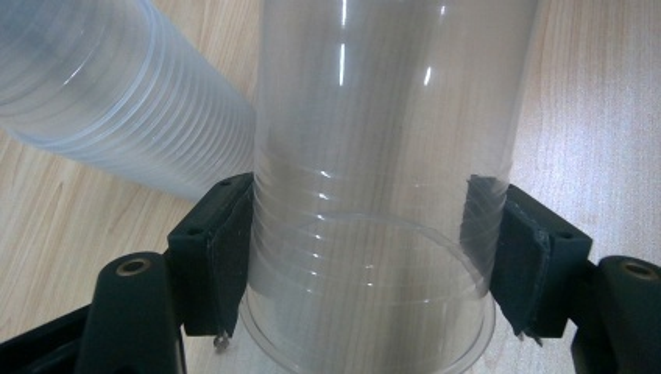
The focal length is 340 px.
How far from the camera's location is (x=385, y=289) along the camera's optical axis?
8.3 centimetres

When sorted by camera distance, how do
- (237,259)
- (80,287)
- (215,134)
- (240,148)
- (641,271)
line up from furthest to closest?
(80,287) > (240,148) > (215,134) > (237,259) > (641,271)

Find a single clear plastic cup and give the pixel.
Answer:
(374,194)

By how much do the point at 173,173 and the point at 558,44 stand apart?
0.204 m

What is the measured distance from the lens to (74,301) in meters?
0.208

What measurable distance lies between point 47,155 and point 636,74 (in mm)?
369

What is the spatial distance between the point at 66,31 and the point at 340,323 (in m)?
0.114

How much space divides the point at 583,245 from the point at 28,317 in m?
0.292

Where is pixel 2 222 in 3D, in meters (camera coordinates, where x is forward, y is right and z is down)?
(0.243, -0.237, 0.025)

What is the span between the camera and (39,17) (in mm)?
93

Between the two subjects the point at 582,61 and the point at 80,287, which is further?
the point at 80,287

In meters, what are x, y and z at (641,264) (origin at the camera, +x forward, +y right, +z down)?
(0.065, 0.060, 0.015)

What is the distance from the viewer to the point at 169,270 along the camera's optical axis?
0.069 metres

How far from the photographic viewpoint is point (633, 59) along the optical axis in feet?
0.535

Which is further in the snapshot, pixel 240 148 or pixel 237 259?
pixel 240 148

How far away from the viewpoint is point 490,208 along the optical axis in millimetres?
83

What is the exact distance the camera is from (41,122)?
0.357 ft

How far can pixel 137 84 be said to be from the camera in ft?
0.390
